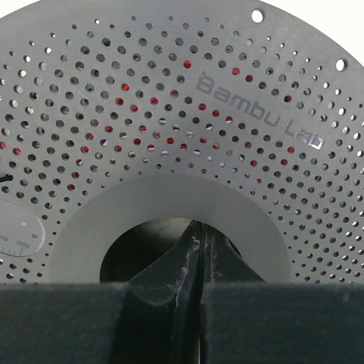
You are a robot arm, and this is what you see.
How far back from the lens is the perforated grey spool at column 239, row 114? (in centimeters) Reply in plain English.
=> The estimated depth of the perforated grey spool at column 239, row 114 from the camera is 10.0cm.
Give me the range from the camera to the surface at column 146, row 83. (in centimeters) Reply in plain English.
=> Along the camera's viewing axis, the surface at column 146, row 83 is 9.8cm out.
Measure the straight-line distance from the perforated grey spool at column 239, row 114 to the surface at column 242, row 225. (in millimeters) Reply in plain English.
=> The straight-line distance between the perforated grey spool at column 239, row 114 and the surface at column 242, row 225 is 39mm.
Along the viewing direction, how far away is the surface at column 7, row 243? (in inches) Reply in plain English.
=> The estimated depth of the surface at column 7, row 243 from the camera is 4.6in.
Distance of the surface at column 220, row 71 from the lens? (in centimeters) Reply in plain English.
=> The distance from the camera to the surface at column 220, row 71 is 9.6cm.
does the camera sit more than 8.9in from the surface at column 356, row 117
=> no
